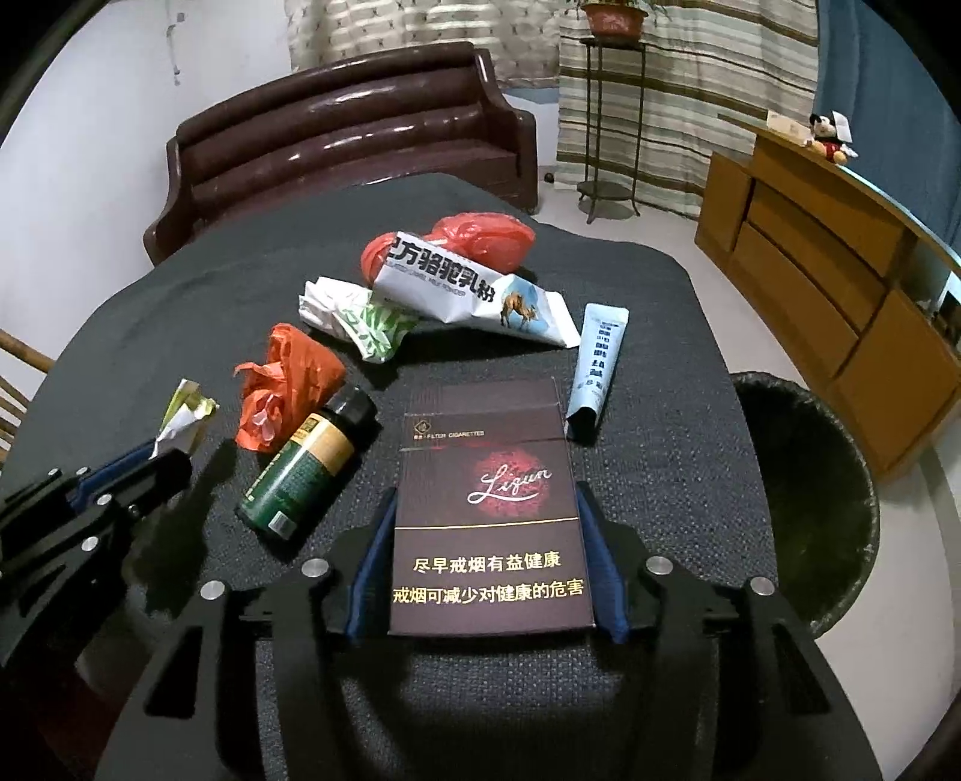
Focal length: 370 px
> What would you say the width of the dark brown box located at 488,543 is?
roughly 5.1 centimeters
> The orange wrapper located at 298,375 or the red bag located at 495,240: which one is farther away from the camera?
the red bag
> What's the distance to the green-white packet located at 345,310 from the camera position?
roughly 16.6 centimeters
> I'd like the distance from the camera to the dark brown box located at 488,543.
roughly 9.4 centimeters
